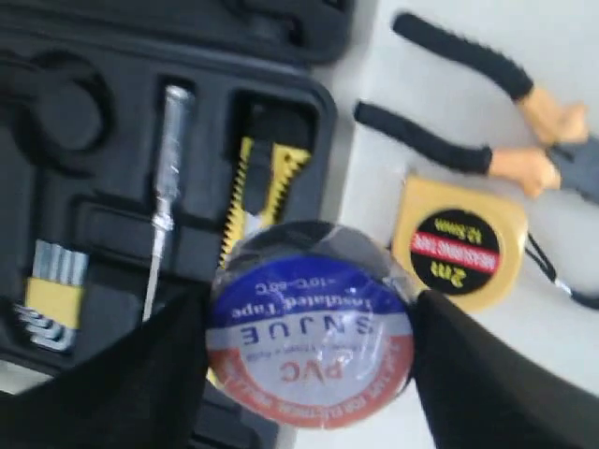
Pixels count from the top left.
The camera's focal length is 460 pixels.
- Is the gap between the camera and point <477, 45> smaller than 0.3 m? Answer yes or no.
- yes
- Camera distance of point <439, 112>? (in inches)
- I'd say 9.0 in.
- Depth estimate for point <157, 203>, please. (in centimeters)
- About 23.9 cm.
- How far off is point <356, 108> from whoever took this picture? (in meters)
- 0.221 m from the camera.
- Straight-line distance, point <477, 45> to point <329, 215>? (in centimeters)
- approx 10.8 cm
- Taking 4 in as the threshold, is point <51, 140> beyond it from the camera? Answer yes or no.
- yes
